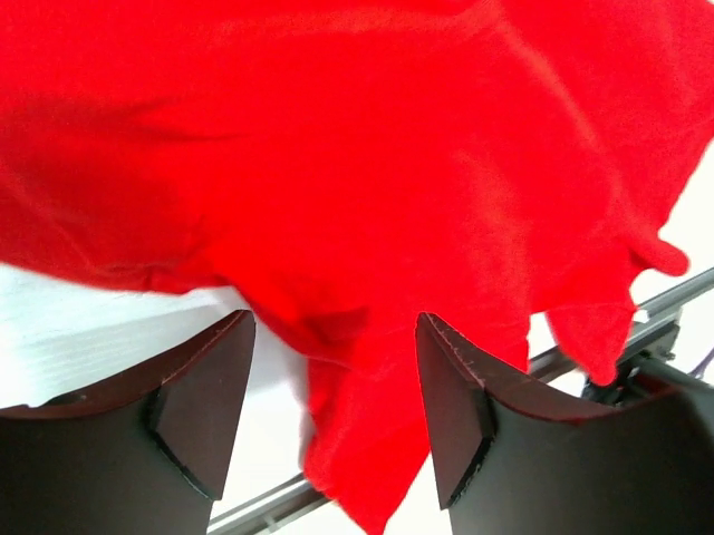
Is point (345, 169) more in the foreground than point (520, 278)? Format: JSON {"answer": true}
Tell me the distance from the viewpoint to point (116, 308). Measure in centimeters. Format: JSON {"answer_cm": 13.7}
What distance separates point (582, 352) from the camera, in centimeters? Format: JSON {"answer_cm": 34.6}
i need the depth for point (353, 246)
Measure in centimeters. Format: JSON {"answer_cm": 17.4}
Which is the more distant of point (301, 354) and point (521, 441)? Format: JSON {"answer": "point (301, 354)"}
